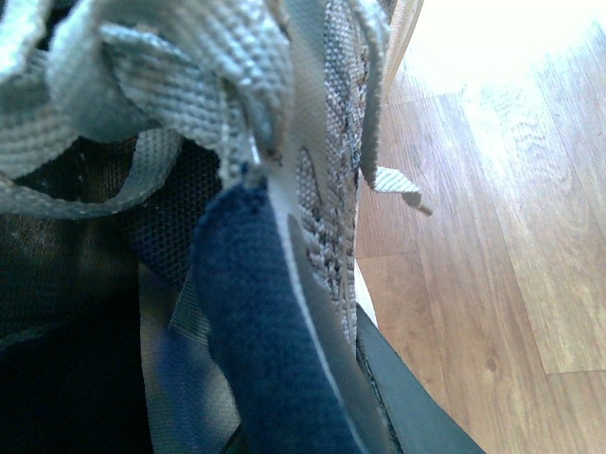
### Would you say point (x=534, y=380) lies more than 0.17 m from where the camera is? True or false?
true

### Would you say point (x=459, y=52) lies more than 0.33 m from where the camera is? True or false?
true

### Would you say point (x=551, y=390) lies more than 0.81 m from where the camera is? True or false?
false

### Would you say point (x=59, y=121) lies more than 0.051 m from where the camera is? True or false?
true

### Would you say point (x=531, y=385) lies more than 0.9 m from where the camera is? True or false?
false

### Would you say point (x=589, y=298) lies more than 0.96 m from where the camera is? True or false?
false

